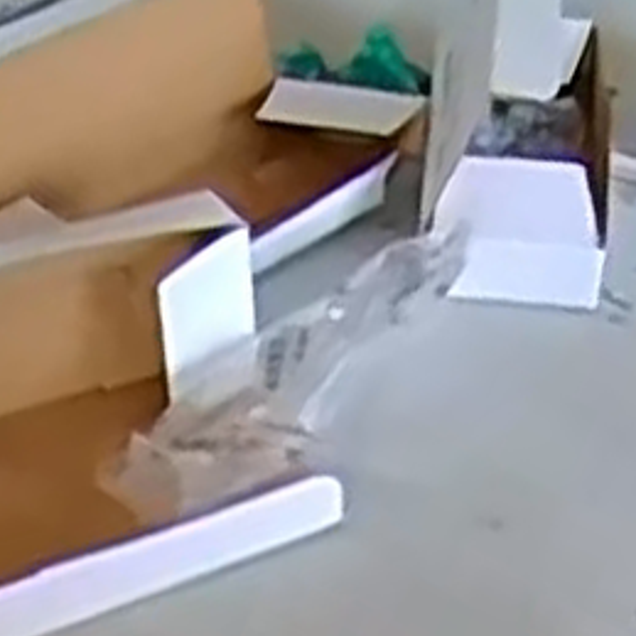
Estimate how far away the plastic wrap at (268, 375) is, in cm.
80.2
